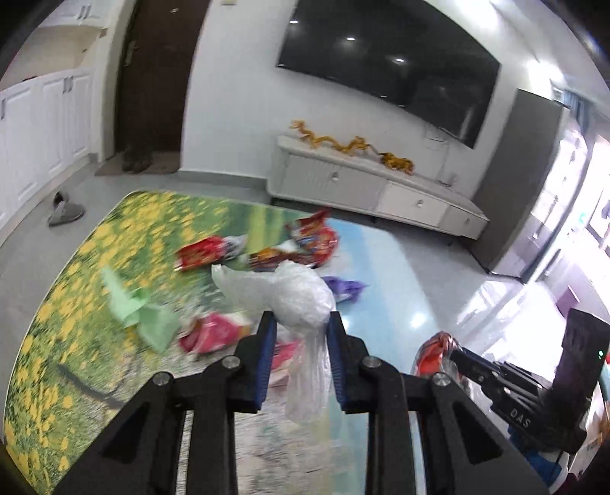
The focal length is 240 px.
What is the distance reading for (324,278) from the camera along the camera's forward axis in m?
0.289

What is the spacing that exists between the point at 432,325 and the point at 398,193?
1.203 metres

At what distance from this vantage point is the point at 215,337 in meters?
0.202

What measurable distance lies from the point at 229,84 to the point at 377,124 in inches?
37.48

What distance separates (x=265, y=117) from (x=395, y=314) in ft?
4.337

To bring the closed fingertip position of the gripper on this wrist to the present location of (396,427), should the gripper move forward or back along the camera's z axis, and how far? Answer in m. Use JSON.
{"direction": "back", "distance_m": 0.085}

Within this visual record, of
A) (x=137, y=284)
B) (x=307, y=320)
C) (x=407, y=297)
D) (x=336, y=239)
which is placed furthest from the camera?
(x=336, y=239)

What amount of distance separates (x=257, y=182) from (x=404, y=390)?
1558mm

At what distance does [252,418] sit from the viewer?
172 mm

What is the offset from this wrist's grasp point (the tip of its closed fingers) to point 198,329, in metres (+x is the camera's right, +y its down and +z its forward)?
(-0.097, 0.033, 0.066)

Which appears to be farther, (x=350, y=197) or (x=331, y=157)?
(x=350, y=197)

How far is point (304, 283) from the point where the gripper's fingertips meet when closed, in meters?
0.020

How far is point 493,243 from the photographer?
1525 millimetres

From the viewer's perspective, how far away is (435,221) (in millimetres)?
1521

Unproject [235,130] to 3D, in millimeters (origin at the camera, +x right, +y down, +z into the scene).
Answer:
(-401, -770, 1235)

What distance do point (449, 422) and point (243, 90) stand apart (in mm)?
1489

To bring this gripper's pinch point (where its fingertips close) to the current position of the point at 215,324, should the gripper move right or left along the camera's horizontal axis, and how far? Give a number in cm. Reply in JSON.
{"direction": "left", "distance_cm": 8.0}

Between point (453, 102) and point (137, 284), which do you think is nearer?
point (137, 284)

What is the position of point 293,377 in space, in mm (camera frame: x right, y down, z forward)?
(-5, 74, 131)

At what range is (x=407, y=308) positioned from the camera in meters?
0.334

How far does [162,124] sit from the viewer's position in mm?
1564

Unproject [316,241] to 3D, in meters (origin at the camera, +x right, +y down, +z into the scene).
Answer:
(0.023, -0.022, 0.359)

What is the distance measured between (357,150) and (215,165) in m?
0.911

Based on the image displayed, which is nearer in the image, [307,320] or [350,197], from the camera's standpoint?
[307,320]

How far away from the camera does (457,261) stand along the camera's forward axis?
1569 millimetres

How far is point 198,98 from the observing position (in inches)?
41.66

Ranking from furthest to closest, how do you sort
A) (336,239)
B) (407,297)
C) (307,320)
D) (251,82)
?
(251,82), (336,239), (407,297), (307,320)
